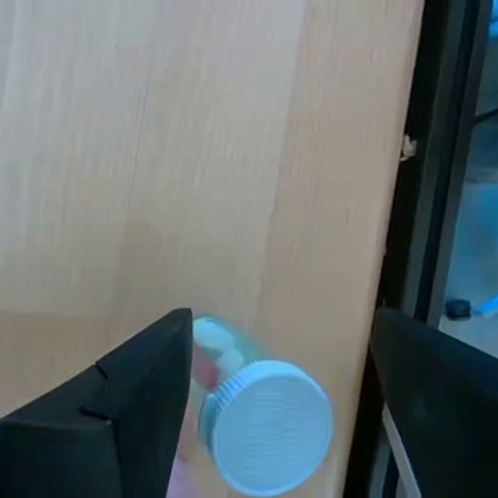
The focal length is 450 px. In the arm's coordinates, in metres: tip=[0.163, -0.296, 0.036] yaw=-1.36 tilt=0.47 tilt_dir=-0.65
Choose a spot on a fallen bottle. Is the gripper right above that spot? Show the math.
Fallen bottle: at (260, 406)
Spot straight below the gripper: (222, 304)
Gap right in the picture ≈ -0.013 m, after correcting for the viewing angle (in raw pixels, the point is right of the landing spot)
Gap up in the picture ≈ -0.010 m
Picture right, in the arm's axes = (cos(yaw), sin(yaw)) = (cos(-1.36), sin(-1.36)) = (0.209, -0.978)
Picture up, in the arm's axes = (-sin(yaw), cos(yaw)) = (0.978, 0.209)
Move = gap right · picture right + gap up · picture up = -0.013 · (0.209, -0.978) + (-0.010) · (0.978, 0.209) = (-0.012, 0.011) m
Goal = tip + move = (0.163, -0.296) + (-0.012, 0.011) = (0.151, -0.285) m
Distance to move = √((-0.012)² + 0.011²) = 0.016 m
Lined up (within 0.02 m)? 0.016 < 0.02, so yes
